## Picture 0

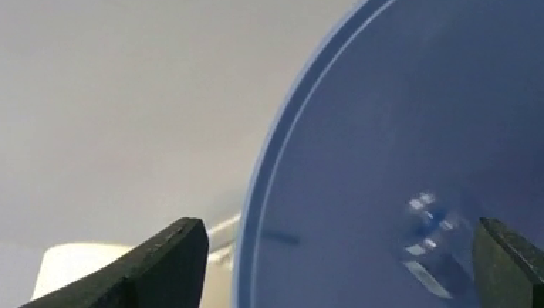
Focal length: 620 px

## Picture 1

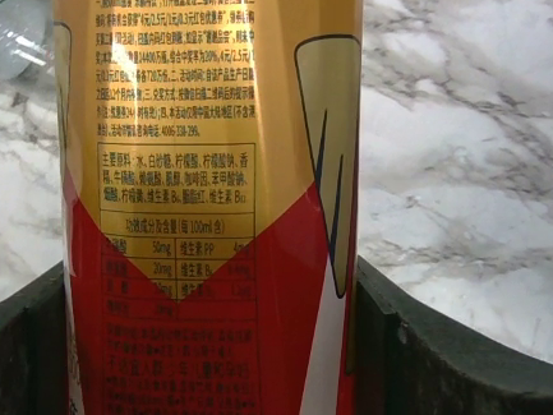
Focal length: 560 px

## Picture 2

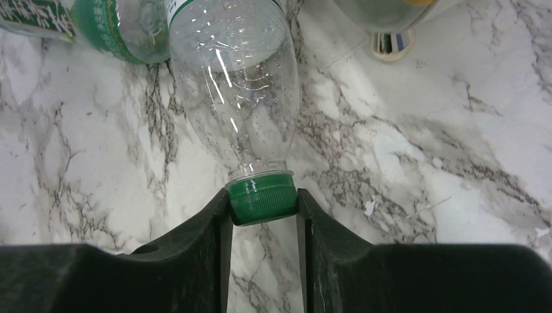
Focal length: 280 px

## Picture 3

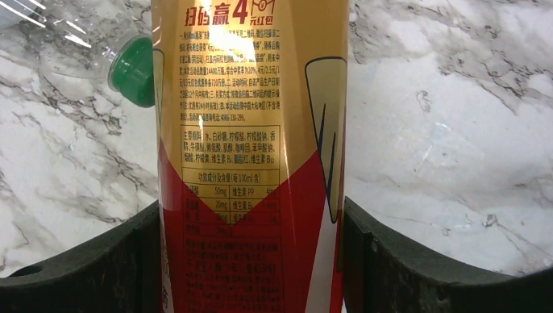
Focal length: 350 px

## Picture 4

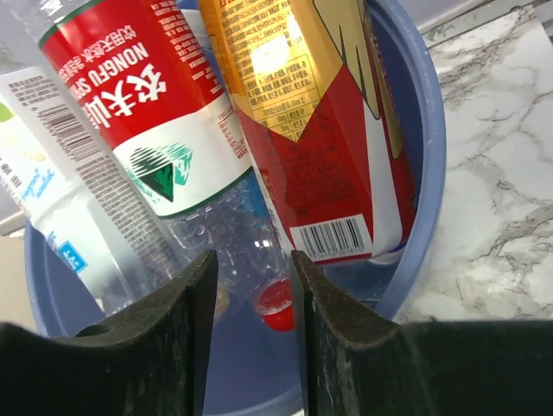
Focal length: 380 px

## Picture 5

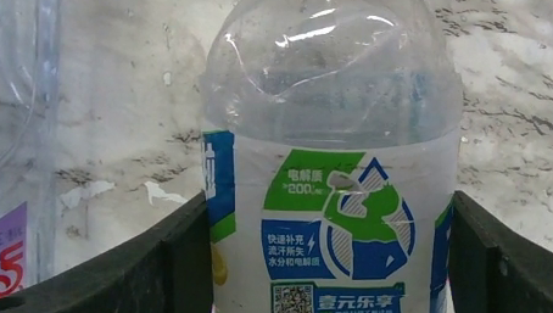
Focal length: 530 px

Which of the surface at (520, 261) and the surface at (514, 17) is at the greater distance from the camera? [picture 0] the surface at (514, 17)
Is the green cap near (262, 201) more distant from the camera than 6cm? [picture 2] yes
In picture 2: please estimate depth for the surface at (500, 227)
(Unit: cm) 15.0cm
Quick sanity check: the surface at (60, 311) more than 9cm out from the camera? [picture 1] yes
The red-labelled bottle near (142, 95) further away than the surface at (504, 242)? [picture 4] no
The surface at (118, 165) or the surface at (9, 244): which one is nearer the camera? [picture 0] the surface at (118, 165)
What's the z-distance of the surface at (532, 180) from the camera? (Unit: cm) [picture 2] 15.0cm
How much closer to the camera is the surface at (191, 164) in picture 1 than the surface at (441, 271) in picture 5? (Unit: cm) 3.0cm
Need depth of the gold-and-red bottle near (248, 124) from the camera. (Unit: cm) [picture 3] 9.5cm
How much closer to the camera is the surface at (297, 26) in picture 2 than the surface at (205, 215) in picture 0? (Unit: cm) 69.5cm
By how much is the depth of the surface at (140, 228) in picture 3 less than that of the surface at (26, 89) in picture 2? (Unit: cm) 16.7cm
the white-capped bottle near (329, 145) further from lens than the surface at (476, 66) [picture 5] no
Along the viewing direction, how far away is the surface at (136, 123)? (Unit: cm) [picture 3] 21.0cm
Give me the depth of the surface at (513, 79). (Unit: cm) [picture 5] 16.6cm
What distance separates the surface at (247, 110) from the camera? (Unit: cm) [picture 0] 63.8cm
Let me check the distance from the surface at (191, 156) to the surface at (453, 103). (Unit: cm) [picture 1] 31.5cm
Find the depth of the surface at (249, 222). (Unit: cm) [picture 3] 9.8cm
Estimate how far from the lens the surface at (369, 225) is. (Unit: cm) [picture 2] 16.9cm
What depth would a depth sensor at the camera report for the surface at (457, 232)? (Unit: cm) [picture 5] 12.2cm
